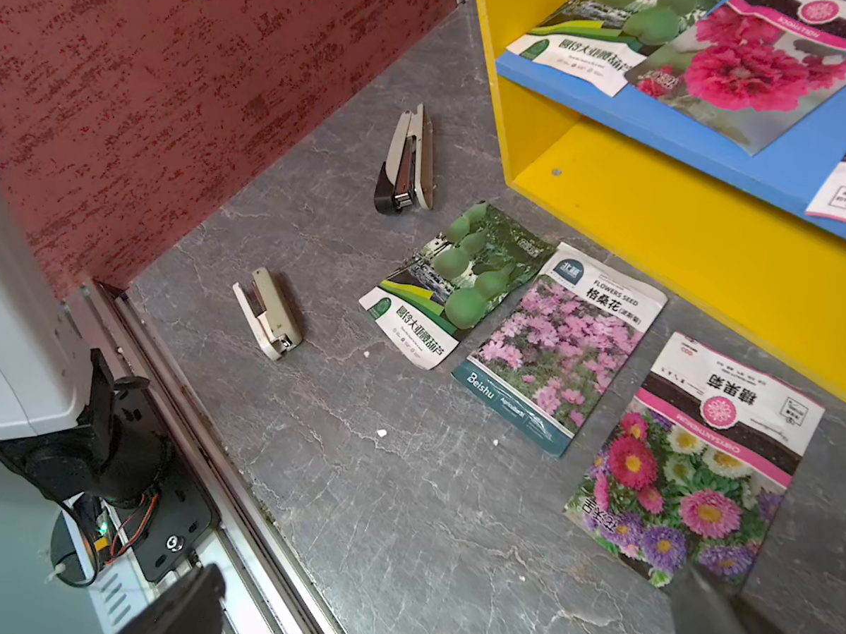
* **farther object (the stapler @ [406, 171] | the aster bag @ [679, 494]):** stapler
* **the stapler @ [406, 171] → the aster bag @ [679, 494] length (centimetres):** 40.6
